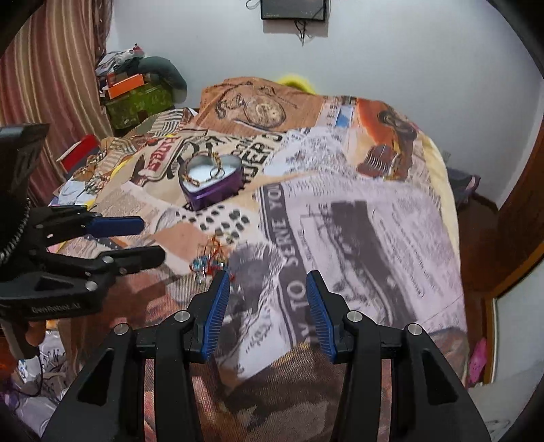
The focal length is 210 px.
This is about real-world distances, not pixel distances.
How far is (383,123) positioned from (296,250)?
1.904 feet

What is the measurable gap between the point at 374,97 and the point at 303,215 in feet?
4.413

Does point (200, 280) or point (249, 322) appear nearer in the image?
point (249, 322)

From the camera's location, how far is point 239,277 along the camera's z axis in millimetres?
173

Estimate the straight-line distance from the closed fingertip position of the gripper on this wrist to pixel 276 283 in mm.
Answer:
42

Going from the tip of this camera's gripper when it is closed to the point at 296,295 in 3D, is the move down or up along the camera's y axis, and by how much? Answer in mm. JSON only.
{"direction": "down", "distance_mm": 20}

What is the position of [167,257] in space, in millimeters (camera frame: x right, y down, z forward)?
(-93, 31, 183)

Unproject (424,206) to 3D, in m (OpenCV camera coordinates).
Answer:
(0.262, -0.029, 0.270)

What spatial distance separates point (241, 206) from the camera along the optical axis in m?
0.233

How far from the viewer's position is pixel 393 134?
48.2 centimetres

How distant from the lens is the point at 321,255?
19.5 cm

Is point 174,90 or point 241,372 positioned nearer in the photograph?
point 241,372

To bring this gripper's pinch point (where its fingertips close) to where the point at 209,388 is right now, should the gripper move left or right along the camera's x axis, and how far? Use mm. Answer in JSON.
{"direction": "left", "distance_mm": 33}

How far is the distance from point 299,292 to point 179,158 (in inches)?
12.86

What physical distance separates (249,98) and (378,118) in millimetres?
418

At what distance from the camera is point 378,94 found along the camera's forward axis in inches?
40.30

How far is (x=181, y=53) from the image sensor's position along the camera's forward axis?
1.142 metres

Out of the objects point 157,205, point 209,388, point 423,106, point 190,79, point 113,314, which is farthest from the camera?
point 190,79

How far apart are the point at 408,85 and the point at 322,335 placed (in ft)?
4.989

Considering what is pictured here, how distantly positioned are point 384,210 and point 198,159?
29.2 centimetres

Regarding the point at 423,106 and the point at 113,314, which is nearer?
the point at 113,314

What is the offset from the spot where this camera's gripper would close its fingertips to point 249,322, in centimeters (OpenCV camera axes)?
(-1.2, 3.2, 0.7)

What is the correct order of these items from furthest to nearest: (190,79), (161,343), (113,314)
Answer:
(190,79)
(113,314)
(161,343)

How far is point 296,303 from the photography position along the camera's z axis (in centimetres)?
15.3

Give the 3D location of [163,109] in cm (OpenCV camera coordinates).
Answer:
(-85.3, -95.8, 141.5)

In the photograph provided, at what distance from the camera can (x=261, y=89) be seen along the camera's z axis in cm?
59.2

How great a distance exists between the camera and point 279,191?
24.9cm
